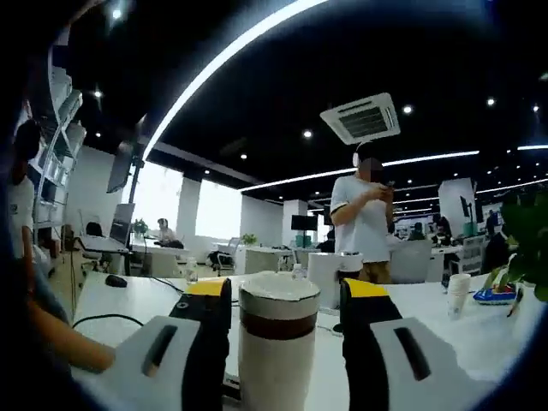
Question: In this image, which is closer: point [241, 185] or point [150, 266]?
Answer: point [150, 266]

Question: In this image, which is closer: point [185, 64] or point [211, 161]?
Answer: point [185, 64]

Question: In this image, which is closer: point [296, 130] or point [298, 217]?
Answer: point [296, 130]

Question: Depth to point [250, 175], please. Use m.
Answer: 5.23

Question: How far is point [241, 185] from point [211, 161]? Use m.
Answer: 1.49

Question: How far apart, point to point, are point [150, 266] and point [296, 130]? Use m.
Answer: 3.50

Question: In three-dimensional space, how far apart are point [298, 217] and point [185, 64]? Use m.
Answer: 3.73

